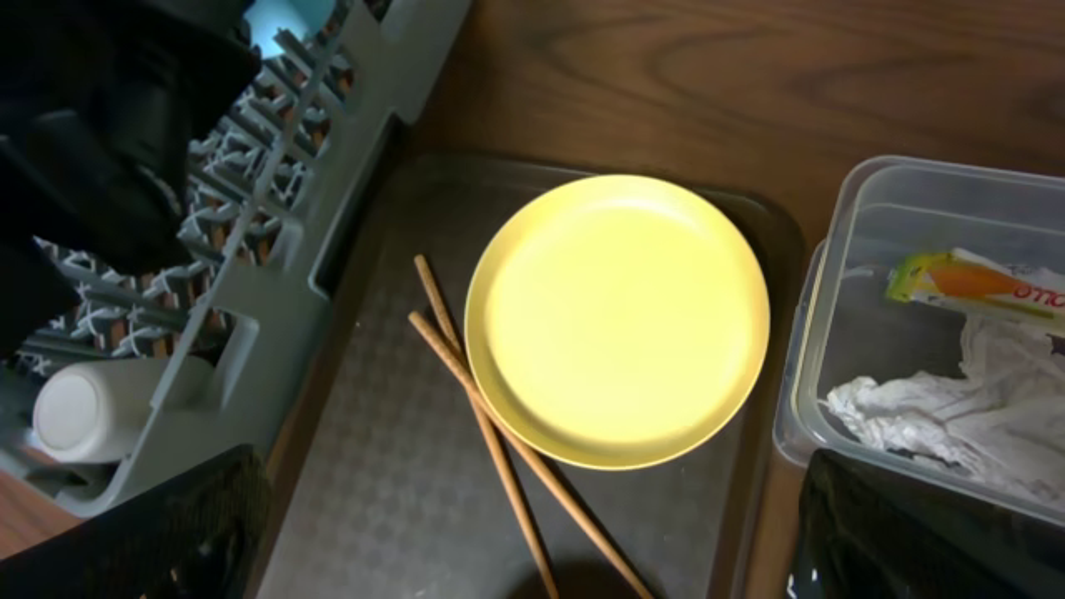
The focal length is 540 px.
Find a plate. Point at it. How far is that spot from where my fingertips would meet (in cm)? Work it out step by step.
Where the fingertips would meet: at (526, 495), depth ≈ 9.5 cm
Plate: at (619, 300), depth ≈ 35.0 cm
Ahead = object depth - fingertip depth = 35.0 - 9.5 = 25.5 cm
Right of the fingertips ≈ 6.0 cm
Down from the fingertips ≈ -3.3 cm
Straight-line distance = √(ahead² + right² + down²) = √(25.5² + 6.0² + (-3.3)²) = 26.4 cm
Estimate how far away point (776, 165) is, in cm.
35.3
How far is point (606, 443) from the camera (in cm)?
32.7
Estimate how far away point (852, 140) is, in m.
0.345
